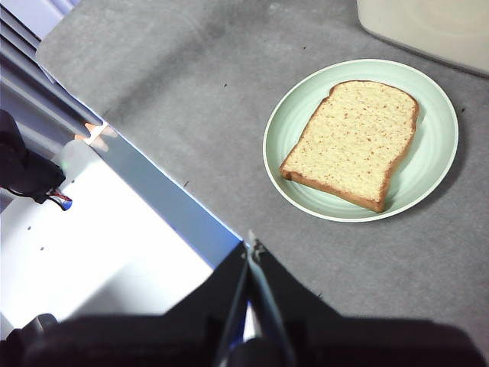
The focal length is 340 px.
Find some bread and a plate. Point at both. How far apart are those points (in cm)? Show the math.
Bread: at (355, 139), depth ~ 36.7 cm
Plate: at (425, 166), depth ~ 35.0 cm
Gap in the image plane ~ 7.1 cm
Depth gap = 36.7 - 35.0 = 1.7 cm
Total distance = sqrt(gap in the image plane**2 + depth gap**2) = sqrt(7.1**2 + 1.7**2) = 7.3 cm
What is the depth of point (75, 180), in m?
0.516
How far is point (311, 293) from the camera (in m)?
0.091
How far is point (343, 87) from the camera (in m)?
0.401
